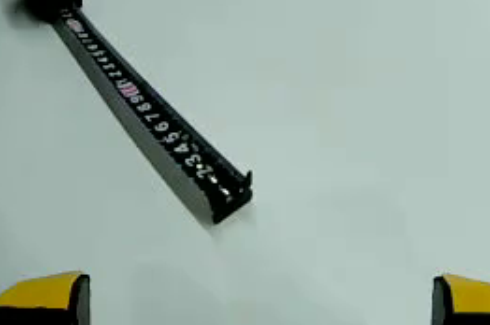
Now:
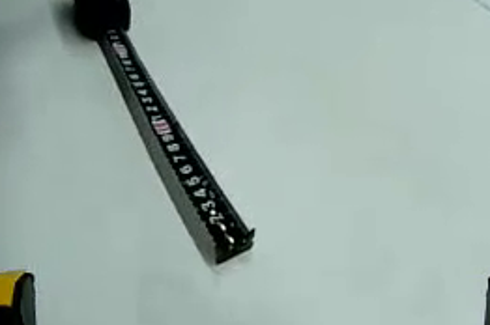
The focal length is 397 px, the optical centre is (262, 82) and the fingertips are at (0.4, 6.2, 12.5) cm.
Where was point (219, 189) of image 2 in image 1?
[203, 140]
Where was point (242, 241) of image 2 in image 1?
[239, 191]
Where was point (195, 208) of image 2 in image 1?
[178, 165]
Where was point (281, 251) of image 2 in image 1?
[283, 196]
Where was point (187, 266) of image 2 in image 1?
[179, 228]
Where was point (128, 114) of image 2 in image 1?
[90, 84]
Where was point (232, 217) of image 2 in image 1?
[223, 166]
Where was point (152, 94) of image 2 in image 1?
[114, 60]
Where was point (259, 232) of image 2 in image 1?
[253, 177]
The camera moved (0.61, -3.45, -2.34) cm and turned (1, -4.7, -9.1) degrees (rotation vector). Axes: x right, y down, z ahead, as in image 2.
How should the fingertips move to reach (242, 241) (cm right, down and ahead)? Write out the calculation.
In image 1: (239, 191)
Lens distortion: too large to triangulate
Estimated depth ≈ 20.9 cm
Right of the camera ≈ -1.1 cm
Down from the camera ≈ 8.9 cm
From the fingertips = (right, down, depth) - fingertips = (-1.1, 8.9, 20.9) - (0.4, 6.2, 12.5) = (-1.5, 2.7, 8.4) cm
Would closing now pinch that exact spot? no
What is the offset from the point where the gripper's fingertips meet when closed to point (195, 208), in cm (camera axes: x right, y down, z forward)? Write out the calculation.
In image 1: (178, 165)
Lens distortion: too large to triangulate
Estimated depth ≈ 22.0 cm
Right of the camera ≈ -3.9 cm
Down from the camera ≈ 7.3 cm
From the fingertips = (right, down, depth) - fingertips = (-3.9, 7.3, 22.0) - (0.4, 6.2, 12.5) = (-4.3, 1.1, 9.5) cm
Would closing now pinch that exact spot? no
